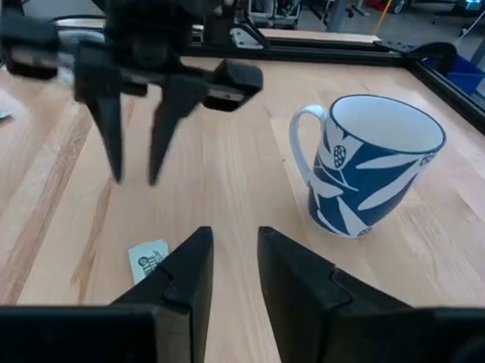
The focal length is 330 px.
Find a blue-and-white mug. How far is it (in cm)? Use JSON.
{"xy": [383, 137], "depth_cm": 27.2}
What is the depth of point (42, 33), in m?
0.203
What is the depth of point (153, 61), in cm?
22.3
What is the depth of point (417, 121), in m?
0.256
